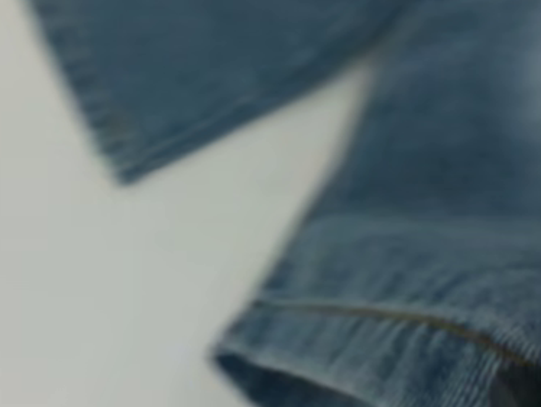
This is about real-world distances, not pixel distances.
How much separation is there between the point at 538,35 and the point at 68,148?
20.8 centimetres

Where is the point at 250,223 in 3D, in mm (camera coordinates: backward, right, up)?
(-356, -8, -8)

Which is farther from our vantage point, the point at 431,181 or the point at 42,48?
the point at 42,48

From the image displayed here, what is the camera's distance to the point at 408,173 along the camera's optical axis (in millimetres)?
319

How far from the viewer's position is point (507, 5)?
1.026 feet

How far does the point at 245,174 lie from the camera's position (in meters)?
0.36

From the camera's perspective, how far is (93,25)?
0.39m

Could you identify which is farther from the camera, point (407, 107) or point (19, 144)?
point (19, 144)

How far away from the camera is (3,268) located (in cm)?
41.3

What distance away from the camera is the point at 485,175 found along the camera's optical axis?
0.31 meters

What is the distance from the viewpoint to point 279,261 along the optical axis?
341 millimetres

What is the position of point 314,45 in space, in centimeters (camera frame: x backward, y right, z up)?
(-34.5, 1.7, 6.1)

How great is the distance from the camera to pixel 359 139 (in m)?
0.33

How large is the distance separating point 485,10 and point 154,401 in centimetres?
20.1

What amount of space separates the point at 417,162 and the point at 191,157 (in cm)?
10.1

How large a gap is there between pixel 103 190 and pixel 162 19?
78mm
